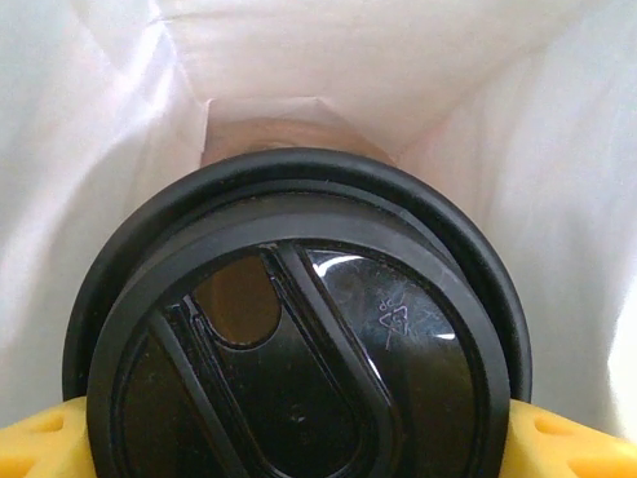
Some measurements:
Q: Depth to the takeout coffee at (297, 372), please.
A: 7.8 cm.
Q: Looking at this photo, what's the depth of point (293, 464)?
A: 8.0 cm.
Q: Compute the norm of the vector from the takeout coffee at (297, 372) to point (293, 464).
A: 1.5 cm.
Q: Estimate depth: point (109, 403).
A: 7.4 cm.
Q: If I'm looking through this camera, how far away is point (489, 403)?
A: 7.9 cm.
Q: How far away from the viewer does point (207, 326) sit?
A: 7.7 cm.
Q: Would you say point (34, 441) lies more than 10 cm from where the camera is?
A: No.
